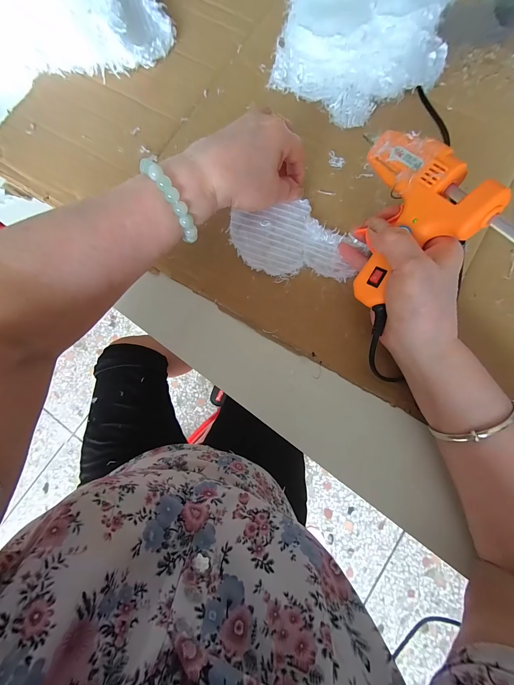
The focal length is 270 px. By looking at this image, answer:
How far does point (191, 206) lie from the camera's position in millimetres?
200

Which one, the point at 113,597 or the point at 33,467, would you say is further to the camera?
the point at 33,467

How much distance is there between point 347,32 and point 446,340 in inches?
12.78

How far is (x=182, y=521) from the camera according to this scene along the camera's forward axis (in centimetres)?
21.9

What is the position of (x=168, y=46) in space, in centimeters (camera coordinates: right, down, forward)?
(-10.8, -36.2, 33.2)

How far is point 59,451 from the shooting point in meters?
1.065

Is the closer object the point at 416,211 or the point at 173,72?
the point at 416,211

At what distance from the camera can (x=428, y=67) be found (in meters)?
0.298

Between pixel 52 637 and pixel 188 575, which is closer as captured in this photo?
pixel 52 637

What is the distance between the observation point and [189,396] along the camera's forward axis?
1052 mm

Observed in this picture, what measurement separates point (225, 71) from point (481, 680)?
0.573 metres

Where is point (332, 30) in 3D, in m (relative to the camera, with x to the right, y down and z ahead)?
(0.077, -0.318, 0.277)

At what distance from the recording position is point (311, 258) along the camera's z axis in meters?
0.274

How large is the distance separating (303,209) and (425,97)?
7.86 inches

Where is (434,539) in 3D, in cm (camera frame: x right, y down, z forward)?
(15.8, 17.6, 24.3)

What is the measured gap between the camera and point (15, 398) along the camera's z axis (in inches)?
6.58

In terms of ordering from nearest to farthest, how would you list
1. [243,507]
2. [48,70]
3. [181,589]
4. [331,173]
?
1. [181,589]
2. [243,507]
3. [331,173]
4. [48,70]

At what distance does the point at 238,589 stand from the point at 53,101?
1.778ft

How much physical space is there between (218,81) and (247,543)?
0.490 m

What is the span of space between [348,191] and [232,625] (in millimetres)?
387

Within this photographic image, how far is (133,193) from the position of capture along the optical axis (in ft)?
0.613

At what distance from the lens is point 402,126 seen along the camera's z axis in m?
0.302

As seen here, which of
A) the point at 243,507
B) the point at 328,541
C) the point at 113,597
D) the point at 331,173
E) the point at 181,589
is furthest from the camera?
the point at 328,541
